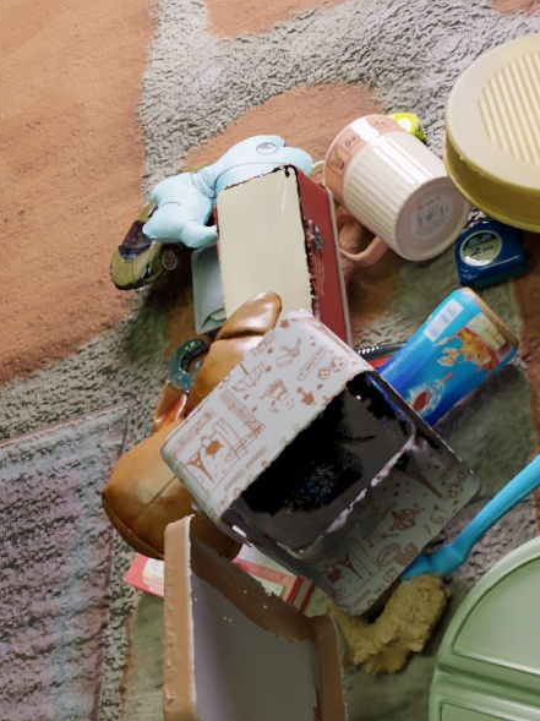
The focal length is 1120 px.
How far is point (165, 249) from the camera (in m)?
1.02
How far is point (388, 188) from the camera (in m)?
0.89
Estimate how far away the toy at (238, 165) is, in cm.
100.1
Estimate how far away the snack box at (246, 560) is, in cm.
85.5
